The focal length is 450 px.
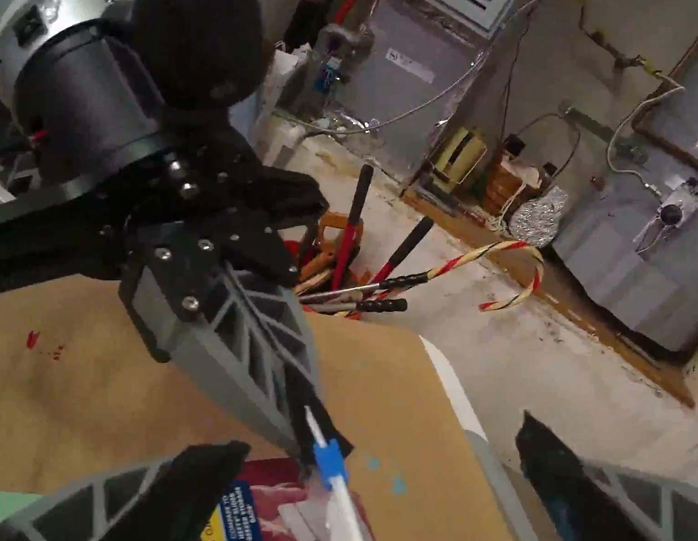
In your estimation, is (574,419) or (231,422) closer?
(231,422)

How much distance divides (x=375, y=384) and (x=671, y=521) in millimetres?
289

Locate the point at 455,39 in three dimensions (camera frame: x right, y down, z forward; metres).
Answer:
(0.284, -0.636, 1.216)

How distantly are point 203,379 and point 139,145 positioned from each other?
79mm

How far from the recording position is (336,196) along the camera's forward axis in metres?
1.31

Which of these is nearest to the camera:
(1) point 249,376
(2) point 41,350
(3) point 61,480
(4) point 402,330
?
(1) point 249,376

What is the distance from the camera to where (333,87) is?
139.6cm

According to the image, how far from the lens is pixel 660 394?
3.907ft

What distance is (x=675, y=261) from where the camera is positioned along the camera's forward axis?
3.785 feet

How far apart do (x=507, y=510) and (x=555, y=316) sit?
1.04m

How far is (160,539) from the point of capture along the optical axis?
0.246ft

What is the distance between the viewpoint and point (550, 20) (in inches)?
60.76

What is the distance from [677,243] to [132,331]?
4.500ft

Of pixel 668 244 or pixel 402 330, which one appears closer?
pixel 402 330

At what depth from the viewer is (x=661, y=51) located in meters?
1.45

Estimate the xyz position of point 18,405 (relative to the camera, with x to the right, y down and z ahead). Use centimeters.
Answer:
(-16.6, 6.4, 20.3)

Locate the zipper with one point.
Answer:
[328, 458]

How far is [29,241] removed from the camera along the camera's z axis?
0.433ft
